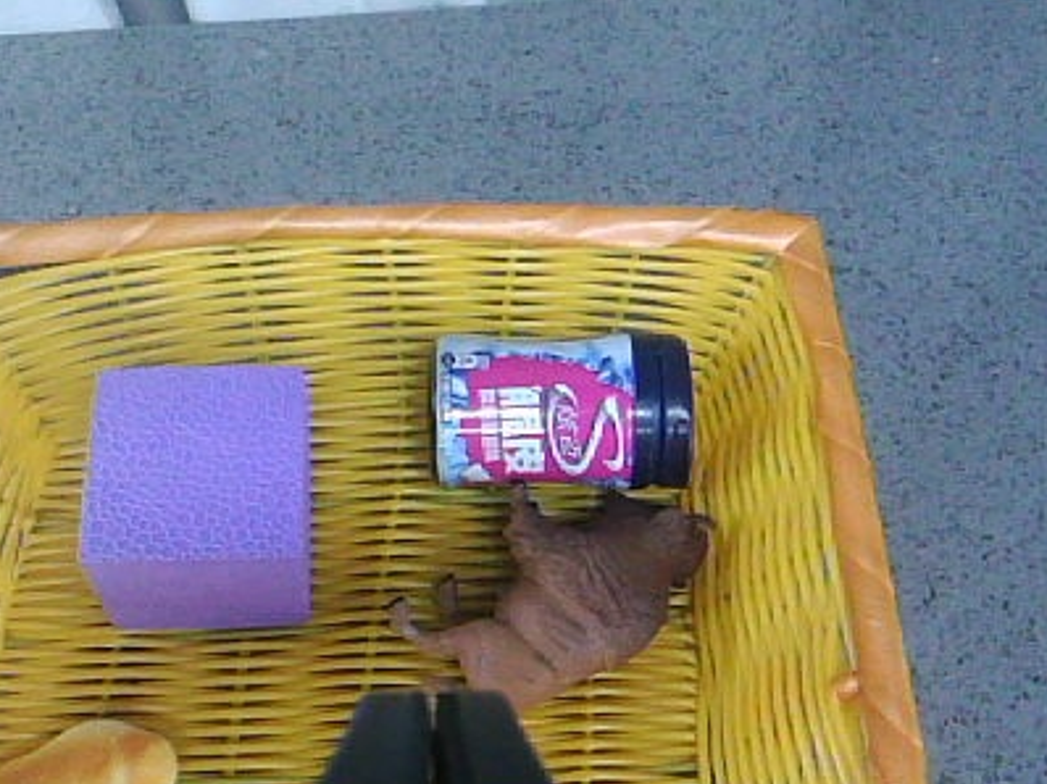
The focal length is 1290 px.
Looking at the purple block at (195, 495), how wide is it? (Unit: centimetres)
6.1 cm
